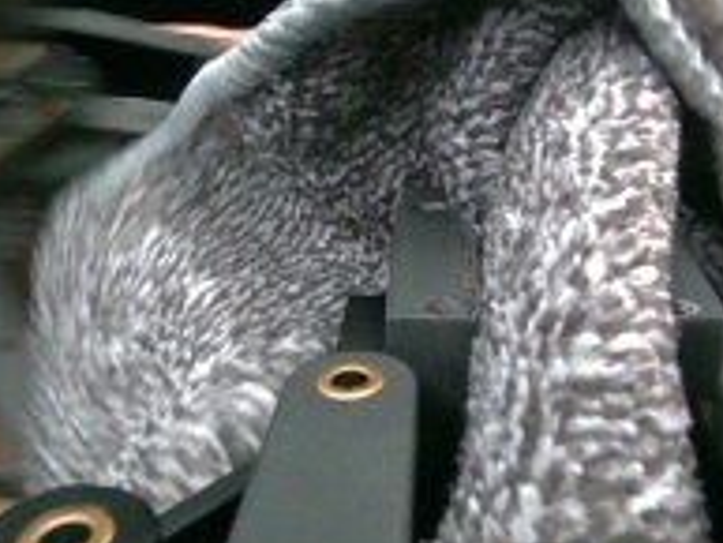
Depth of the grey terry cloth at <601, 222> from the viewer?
~7.5 cm
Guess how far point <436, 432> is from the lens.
~8.1 cm
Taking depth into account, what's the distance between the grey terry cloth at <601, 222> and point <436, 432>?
~2.6 cm
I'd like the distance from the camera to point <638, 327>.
~6.9 cm
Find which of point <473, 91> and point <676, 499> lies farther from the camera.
Point <473, 91>
